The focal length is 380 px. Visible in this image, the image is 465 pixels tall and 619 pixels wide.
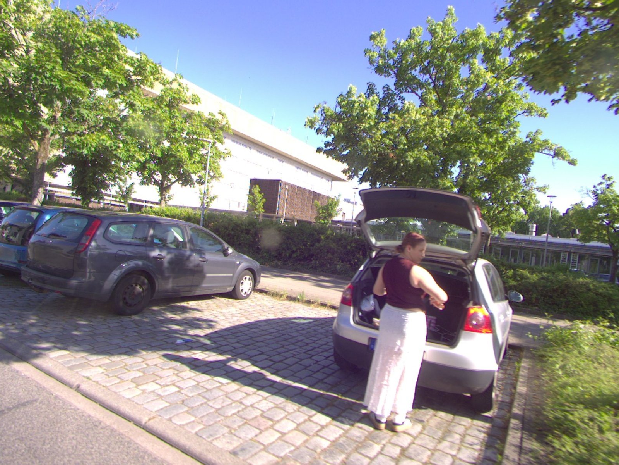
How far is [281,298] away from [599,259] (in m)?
47.2

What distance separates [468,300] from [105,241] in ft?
15.9

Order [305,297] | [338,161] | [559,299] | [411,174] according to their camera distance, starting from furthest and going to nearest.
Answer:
[338,161]
[411,174]
[559,299]
[305,297]

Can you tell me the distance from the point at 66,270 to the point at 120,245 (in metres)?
0.74

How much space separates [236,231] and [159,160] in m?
7.91

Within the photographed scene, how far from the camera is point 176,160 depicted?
19035 millimetres

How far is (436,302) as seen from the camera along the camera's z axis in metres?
3.33

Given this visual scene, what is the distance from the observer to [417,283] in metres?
3.13

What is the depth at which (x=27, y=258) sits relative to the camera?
586cm

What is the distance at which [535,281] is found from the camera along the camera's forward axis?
1001cm

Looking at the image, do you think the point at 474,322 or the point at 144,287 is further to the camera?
the point at 144,287

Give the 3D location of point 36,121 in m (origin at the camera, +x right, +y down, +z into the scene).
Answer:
(-6.29, -2.44, 8.97)

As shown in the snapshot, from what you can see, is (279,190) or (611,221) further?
(279,190)

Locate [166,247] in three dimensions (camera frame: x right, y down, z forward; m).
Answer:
(-2.51, 0.25, 6.73)

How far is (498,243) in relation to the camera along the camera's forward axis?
47595mm

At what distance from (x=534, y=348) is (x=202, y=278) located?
19.2 feet

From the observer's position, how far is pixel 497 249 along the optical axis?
53506 millimetres

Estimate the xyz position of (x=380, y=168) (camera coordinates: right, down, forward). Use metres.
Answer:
(2.36, -2.04, 12.78)

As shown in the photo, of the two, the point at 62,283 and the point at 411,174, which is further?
the point at 411,174

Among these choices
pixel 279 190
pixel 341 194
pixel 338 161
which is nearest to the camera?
pixel 338 161

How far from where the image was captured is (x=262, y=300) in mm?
8364

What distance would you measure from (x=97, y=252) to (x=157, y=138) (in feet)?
54.4

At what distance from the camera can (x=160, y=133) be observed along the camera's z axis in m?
20.9
